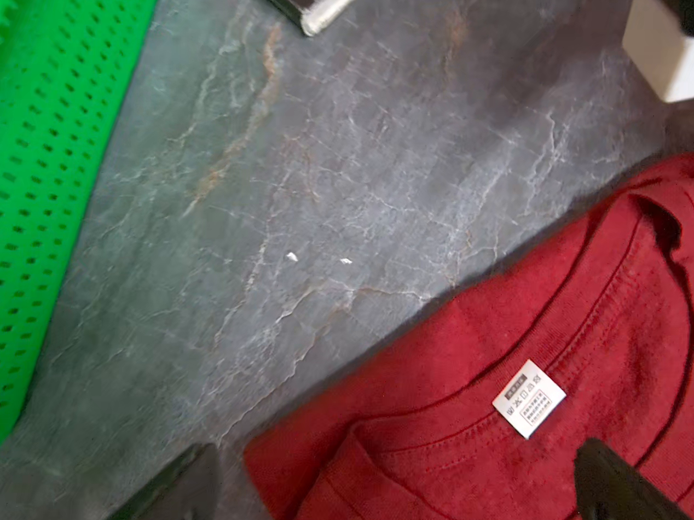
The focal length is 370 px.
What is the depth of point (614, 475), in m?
0.078
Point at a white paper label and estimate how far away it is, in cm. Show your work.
Pixel: (528, 398)
Edge pixels: (508, 421), (548, 376)
Apparent size = sqrt((548 - 508)^2 + (421 - 376)^2) = 60 px
True size ≈ 2.5 cm
Depth = focal length * true size / apparent size = 370 * 2.5 / 60 = 15.4 cm
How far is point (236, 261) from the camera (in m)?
0.197
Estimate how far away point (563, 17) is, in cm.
21.5
